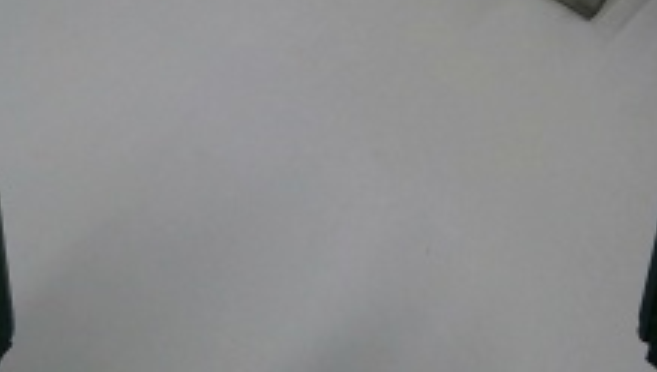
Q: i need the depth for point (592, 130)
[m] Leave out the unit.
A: 0.287
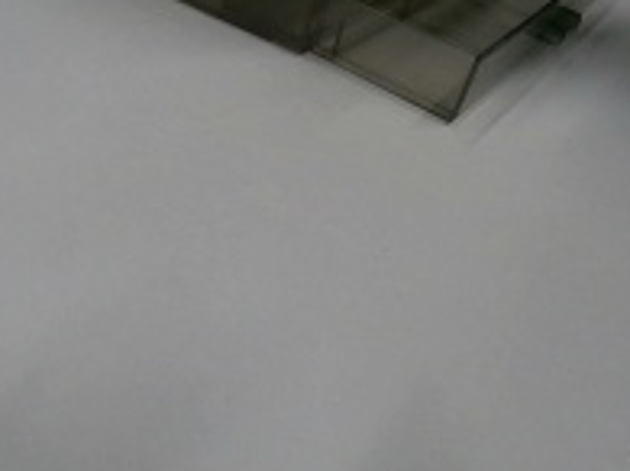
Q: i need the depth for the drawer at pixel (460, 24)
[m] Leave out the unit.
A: 0.402
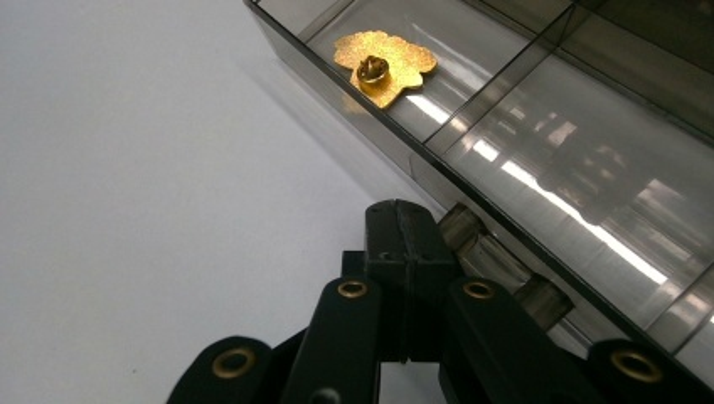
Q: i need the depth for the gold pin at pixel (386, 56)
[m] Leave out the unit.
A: 0.132
